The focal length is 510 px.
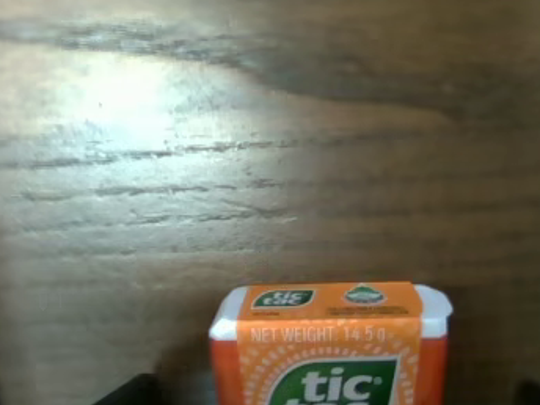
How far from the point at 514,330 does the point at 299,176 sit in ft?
0.17

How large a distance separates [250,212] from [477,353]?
51mm

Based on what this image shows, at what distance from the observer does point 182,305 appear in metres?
0.09

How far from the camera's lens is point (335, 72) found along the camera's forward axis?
8.3 cm

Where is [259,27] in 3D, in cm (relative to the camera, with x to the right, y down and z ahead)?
(-0.1, -2.8, 8.3)

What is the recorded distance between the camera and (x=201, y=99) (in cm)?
8.6

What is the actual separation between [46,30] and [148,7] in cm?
1.6

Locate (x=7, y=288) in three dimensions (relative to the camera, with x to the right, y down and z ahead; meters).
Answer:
(-0.046, 0.015, 0.094)

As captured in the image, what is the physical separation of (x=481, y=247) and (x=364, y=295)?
24 mm

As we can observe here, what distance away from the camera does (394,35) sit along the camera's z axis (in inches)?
3.22

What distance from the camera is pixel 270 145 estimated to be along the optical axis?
0.09 metres

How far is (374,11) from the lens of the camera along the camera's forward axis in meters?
0.08

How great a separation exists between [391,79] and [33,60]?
0.06 m

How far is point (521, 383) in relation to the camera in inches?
3.56

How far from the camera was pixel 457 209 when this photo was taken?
8.7 centimetres

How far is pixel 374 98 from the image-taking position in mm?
84

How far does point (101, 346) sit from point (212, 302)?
0.073ft

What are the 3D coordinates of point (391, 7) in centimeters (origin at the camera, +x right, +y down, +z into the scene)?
(2.0, -3.1, 8.1)
